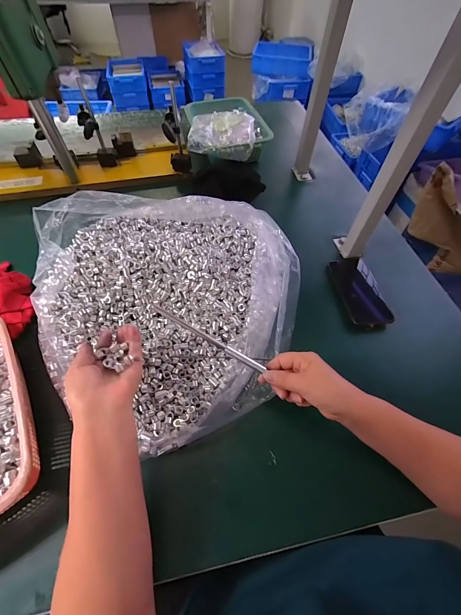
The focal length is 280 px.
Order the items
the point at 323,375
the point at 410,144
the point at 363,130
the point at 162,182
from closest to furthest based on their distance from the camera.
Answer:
1. the point at 323,375
2. the point at 410,144
3. the point at 162,182
4. the point at 363,130

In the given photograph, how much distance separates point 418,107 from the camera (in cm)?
36.3

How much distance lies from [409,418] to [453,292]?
1.23 meters

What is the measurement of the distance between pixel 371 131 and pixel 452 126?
294 mm

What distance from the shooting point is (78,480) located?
281 mm

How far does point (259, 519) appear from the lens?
0.37 meters

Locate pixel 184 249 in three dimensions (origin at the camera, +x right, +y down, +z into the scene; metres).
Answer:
(-0.085, -0.108, 0.514)

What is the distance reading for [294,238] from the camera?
2.170 feet

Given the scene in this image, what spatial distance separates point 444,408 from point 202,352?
1.495ft

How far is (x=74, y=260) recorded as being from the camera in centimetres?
50.7

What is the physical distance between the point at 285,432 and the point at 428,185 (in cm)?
123.0

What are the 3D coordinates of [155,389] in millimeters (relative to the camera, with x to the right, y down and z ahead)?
(-114, 125, 422)

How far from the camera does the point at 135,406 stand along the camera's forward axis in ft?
1.33

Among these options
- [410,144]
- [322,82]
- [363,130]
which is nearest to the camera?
[410,144]

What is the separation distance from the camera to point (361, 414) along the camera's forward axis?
0.34m

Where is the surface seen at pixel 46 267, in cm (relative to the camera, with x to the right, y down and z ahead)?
(-32.0, -6.9, 48.2)

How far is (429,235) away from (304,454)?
129.5 cm

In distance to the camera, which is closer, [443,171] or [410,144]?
[410,144]

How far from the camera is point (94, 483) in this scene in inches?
10.99

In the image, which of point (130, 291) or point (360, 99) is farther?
point (360, 99)

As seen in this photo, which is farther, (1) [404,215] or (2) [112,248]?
(1) [404,215]

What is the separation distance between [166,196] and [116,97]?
6.508ft

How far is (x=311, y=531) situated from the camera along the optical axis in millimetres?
371
